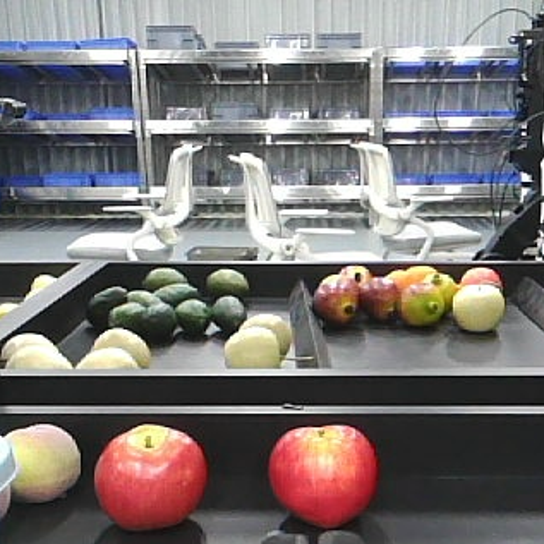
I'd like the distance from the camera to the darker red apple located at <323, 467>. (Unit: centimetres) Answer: ~74.0 cm.
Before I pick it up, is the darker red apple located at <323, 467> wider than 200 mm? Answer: No.
